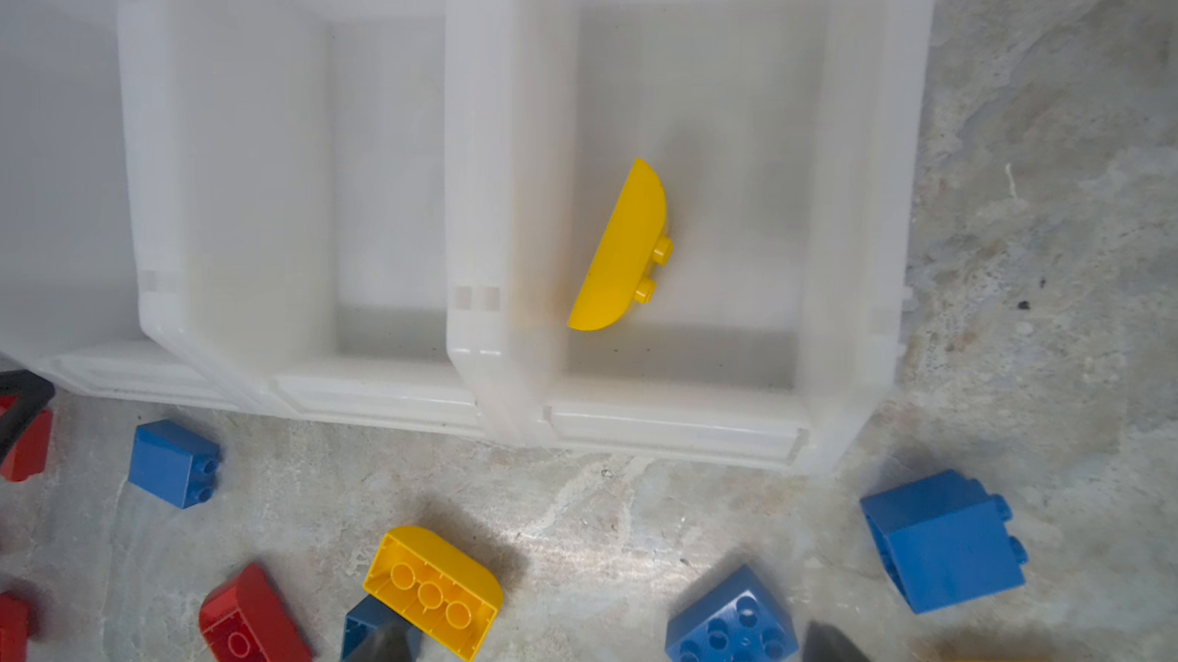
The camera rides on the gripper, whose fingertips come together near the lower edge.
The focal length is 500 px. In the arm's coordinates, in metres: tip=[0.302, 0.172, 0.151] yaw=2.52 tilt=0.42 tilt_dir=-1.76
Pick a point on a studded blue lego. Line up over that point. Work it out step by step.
Studded blue lego: at (173, 458)
Spot straight below the gripper: (677, 459)
Offset right in the image ≈ -0.265 m
Offset up in the image ≈ -0.010 m
Image right, in the arm's axes = (cos(yaw), sin(yaw)) = (cos(2.52), sin(2.52)) = (-0.813, 0.582)
Image up, in the arm's axes = (-sin(yaw), cos(yaw)) = (-0.582, -0.813)
Move = offset right × image right + offset up × image up = -0.265 × (-0.813, 0.582) + (-0.010) × (-0.582, -0.813) = (0.221, -0.146) m
Goal = tip + move = (0.302, 0.172) + (0.221, -0.146) = (0.523, 0.026) m
Length of the move = √(0.221² + (-0.146)²) = 0.265 m
Lined up before moving (within 0.02 m)? 0.265 ≥ 0.02, so no
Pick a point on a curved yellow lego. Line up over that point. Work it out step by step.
Curved yellow lego: at (636, 246)
Spot straight below the gripper: (677, 459)
Offset right in the image ≈ -0.013 m
Offset up in the image ≈ 0.084 m
Image right, in the arm's axes = (cos(yaw), sin(yaw)) = (cos(2.52), sin(2.52)) = (-0.813, 0.582)
Image up, in the arm's axes = (-sin(yaw), cos(yaw)) = (-0.582, -0.813)
Move = offset right × image right + offset up × image up = -0.013 × (-0.813, 0.582) + 0.084 × (-0.582, -0.813) = (-0.038, -0.076) m
Goal = tip + move = (0.302, 0.172) + (-0.038, -0.076) = (0.264, 0.096) m
Length of the move = √((-0.038)² + (-0.076)²) = 0.085 m
Lined up before moving (within 0.02 m)? 0.085 ≥ 0.02, so no
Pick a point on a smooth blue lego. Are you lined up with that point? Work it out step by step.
Smooth blue lego: at (950, 551)
Spot straight below the gripper: (677, 459)
Offset right in the image ≈ 0.102 m
Offset up in the image ≈ -0.019 m
Image right, in the arm's axes = (cos(yaw), sin(yaw)) = (cos(2.52), sin(2.52)) = (-0.813, 0.582)
Image up, in the arm's axes = (-sin(yaw), cos(yaw)) = (-0.582, -0.813)
Move = offset right × image right + offset up × image up = 0.102 × (-0.813, 0.582) + (-0.019) × (-0.582, -0.813) = (-0.072, 0.075) m
Goal = tip + move = (0.302, 0.172) + (-0.072, 0.075) = (0.230, 0.247) m
Length of the move = √((-0.072)² + 0.075²) = 0.104 m
Lined up (within 0.02 m)? 0.104 ≥ 0.02, so no
